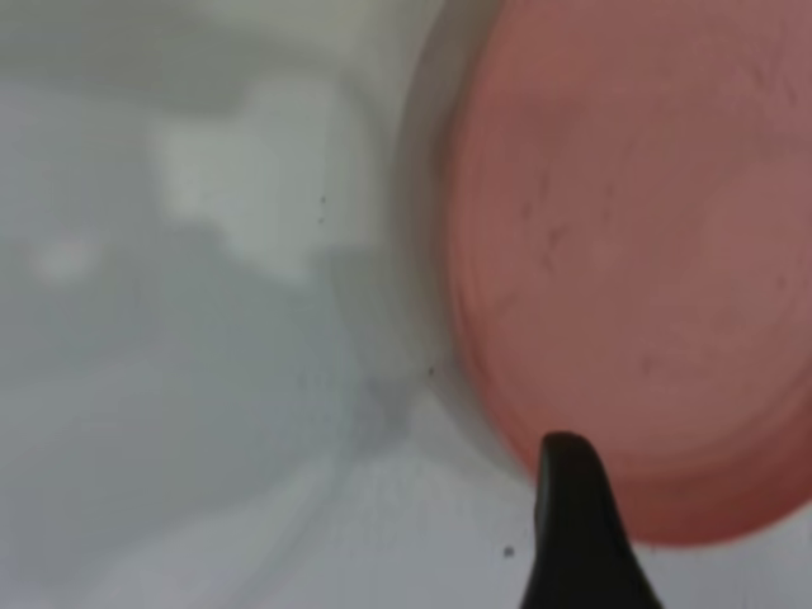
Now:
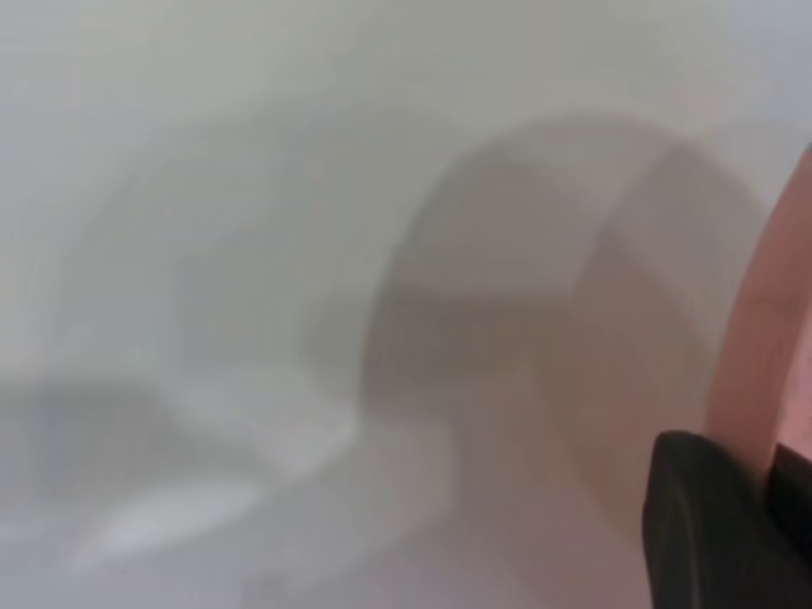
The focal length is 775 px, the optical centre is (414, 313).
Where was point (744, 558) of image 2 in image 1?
on the gripper
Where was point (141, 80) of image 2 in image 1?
out of view
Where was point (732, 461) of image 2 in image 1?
on the gripper
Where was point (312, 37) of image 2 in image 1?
out of view
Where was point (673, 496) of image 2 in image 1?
on the gripper
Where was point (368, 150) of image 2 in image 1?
out of view
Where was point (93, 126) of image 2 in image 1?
out of view
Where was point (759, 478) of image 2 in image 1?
on the gripper
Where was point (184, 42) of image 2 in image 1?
out of view
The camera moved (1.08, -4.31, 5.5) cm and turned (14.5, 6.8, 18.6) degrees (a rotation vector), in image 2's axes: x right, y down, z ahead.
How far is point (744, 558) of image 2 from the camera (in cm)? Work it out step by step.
Match in image 1: it moves with the camera, so can't triangulate
Estimated depth ~ 8.8 cm
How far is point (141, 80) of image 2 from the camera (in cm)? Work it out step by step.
Match in image 1: out of view, so can't triangulate
Estimated depth ~ 16.9 cm
